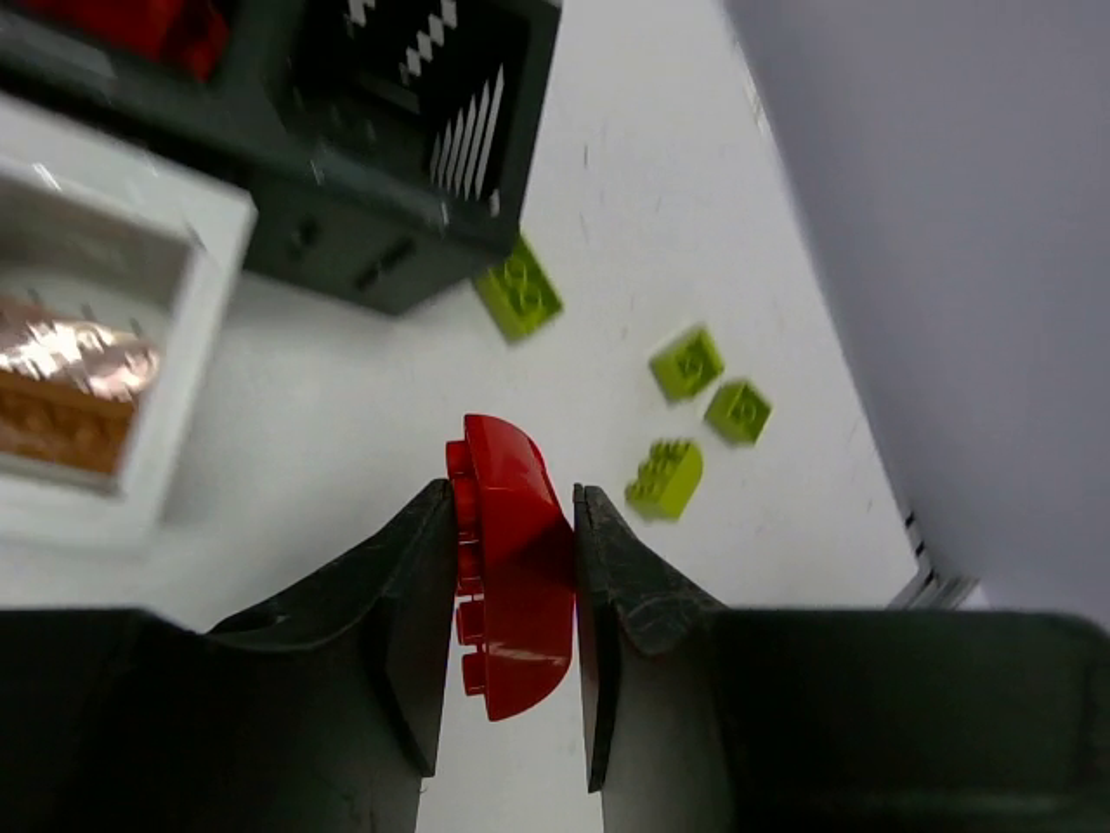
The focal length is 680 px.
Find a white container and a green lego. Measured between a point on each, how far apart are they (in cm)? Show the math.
White container: at (125, 238), depth ≈ 19.7 cm
Green lego: at (665, 486), depth ≈ 40.0 cm
Difference in the image plane ≈ 21.4 cm
Depth difference = 40.0 - 19.7 = 20.3 cm
Distance = √(difference in the image plane² + depth difference²) = √(21.4² + 20.3²) = 29.5 cm
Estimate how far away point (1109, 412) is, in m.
0.462
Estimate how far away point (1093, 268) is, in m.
0.431
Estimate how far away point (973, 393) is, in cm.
52.5
